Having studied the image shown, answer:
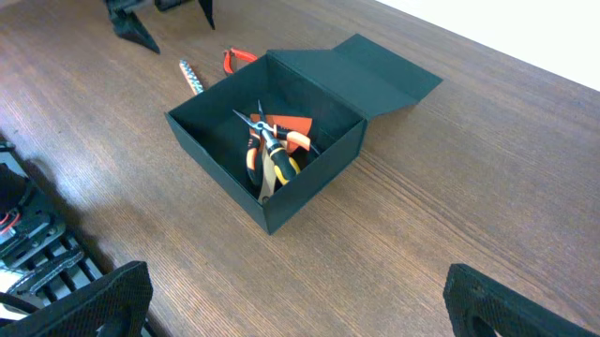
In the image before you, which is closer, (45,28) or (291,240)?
(291,240)

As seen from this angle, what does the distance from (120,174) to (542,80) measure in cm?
73.9

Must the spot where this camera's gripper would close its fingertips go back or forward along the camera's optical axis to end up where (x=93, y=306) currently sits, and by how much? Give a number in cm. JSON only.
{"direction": "back", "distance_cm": 2.6}

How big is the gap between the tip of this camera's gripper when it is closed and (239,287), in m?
0.292

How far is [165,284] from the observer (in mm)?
361

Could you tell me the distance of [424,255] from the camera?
37.8cm

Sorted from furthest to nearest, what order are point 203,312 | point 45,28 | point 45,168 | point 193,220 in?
point 45,28
point 45,168
point 193,220
point 203,312

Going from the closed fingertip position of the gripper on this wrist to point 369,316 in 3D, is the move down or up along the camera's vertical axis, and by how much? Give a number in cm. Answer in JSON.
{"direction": "down", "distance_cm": 13.3}

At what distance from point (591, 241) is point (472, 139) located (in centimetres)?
19.5

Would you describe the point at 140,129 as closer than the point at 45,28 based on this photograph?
Yes

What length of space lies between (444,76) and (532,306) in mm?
578

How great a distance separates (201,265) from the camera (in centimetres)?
37.3

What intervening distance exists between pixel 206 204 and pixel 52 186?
0.758ft

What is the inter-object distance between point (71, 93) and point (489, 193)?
70.9 cm

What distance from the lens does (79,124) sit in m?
0.501

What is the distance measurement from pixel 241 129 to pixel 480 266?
381 mm

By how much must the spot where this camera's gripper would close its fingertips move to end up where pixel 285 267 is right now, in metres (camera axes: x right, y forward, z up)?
(-0.014, 0.276, -0.087)

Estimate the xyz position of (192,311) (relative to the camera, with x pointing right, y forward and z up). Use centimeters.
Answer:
(-11.9, 34.4, -16.4)

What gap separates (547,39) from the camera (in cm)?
54.5

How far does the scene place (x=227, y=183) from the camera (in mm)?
391

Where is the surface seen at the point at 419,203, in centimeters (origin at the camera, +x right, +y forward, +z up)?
(16.8, 41.6, -5.0)

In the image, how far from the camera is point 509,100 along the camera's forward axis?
52.6 cm

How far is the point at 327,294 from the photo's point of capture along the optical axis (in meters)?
0.353

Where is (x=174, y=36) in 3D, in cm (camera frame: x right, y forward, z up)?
(-25.7, 63.4, 27.6)

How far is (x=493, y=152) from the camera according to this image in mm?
465

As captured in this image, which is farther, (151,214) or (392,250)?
(151,214)

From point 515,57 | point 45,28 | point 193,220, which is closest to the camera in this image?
point 193,220
